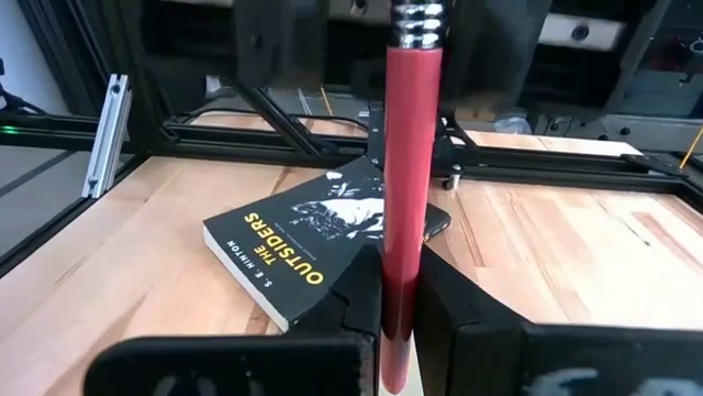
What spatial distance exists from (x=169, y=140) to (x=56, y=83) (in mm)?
2522

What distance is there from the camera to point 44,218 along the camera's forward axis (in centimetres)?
36.1

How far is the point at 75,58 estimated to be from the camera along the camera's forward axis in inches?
85.08

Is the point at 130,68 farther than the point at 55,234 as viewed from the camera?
Yes

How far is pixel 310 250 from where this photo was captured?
1.039ft

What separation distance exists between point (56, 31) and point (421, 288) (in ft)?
9.429

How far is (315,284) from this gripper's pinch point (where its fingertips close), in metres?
0.187

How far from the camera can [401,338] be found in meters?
0.090

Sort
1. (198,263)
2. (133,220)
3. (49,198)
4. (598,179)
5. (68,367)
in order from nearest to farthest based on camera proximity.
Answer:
(68,367) < (198,263) < (133,220) < (49,198) < (598,179)

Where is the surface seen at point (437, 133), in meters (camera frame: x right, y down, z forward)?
(0.116, -0.096, 0.523)

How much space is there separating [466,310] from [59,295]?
1.112 ft

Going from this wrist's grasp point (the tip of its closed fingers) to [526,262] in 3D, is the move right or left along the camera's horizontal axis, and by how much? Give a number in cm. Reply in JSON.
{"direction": "right", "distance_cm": 15.3}

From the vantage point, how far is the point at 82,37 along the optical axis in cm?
210.3

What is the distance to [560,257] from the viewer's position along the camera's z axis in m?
0.355

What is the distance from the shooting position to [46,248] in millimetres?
321

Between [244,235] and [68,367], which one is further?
[244,235]

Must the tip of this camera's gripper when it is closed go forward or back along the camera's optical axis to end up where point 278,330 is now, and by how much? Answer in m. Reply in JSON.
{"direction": "forward", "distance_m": 0.154}

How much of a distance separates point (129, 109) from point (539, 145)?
1.948 ft

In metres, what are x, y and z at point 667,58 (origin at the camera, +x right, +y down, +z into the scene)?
(1.550, -0.704, 1.770)

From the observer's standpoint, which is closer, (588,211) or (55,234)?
(55,234)

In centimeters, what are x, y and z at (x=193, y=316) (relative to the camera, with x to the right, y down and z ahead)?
(-12.6, 8.9, 27.0)

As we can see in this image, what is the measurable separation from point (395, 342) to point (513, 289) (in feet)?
0.861

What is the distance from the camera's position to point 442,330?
66 millimetres

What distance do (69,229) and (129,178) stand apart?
10.2cm

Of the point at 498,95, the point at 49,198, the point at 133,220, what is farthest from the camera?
the point at 49,198

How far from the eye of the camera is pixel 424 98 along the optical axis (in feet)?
0.210

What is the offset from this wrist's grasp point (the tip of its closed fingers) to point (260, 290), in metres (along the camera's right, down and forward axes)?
(-0.086, 0.053, 0.166)
